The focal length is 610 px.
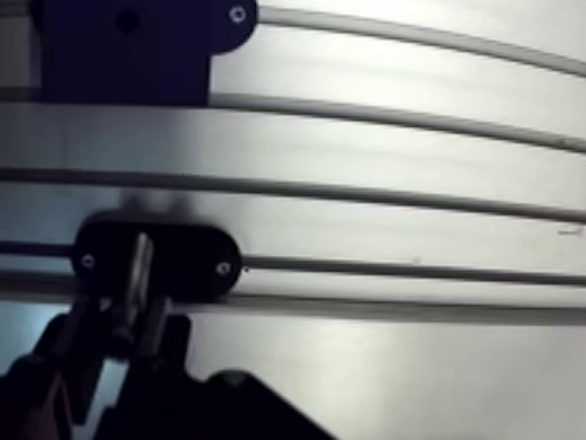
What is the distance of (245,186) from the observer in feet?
1.17

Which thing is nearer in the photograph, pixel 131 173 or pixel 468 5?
pixel 468 5

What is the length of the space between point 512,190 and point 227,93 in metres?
0.19

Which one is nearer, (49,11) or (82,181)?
(49,11)

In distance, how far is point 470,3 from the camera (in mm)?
318

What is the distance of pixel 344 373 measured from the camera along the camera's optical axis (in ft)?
1.33

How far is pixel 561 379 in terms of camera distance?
436 millimetres

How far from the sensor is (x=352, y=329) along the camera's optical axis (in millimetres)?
391

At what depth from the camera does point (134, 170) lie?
338mm

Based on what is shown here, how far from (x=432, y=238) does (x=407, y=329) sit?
0.213ft

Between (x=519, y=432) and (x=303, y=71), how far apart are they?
0.34 m

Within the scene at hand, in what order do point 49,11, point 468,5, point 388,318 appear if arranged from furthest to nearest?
1. point 388,318
2. point 468,5
3. point 49,11

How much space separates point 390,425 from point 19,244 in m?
0.29

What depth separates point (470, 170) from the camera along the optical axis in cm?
36.3

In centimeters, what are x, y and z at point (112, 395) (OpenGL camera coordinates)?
(-12.0, -11.7, -37.9)

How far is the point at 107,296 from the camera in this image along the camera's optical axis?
36.0cm

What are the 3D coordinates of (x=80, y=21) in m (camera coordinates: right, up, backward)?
(-0.088, 0.086, -0.234)

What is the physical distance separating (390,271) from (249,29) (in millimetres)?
181

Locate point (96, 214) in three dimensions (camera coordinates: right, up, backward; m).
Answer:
(-0.117, 0.004, -0.347)

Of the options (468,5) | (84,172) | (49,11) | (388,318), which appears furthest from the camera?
(388,318)

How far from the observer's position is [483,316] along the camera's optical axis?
406mm

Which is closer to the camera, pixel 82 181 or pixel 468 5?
pixel 468 5

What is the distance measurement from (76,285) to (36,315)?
3.2 cm
